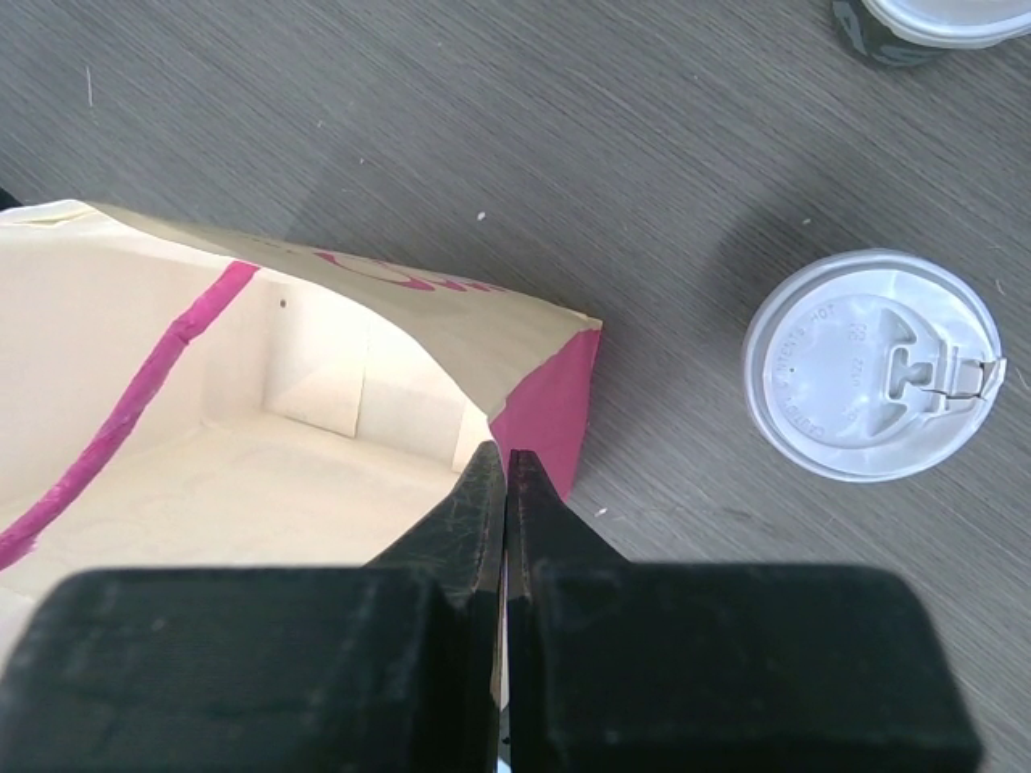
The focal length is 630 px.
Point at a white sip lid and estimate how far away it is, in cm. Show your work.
Pixel: (875, 366)
Edges: (850, 254), (895, 476)
Size in the image = sqrt((895 - 850)^2 + (476 - 254)^2) = 227 px
Physical size ≈ 8.5 cm
Depth = focal length * physical size / size in the image = 630 * 8.5 / 227 = 23.6 cm
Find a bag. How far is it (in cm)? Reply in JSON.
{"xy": [324, 414], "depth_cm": 38.8}
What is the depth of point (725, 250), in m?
0.332
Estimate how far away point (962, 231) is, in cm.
30.4
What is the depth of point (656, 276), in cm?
34.3
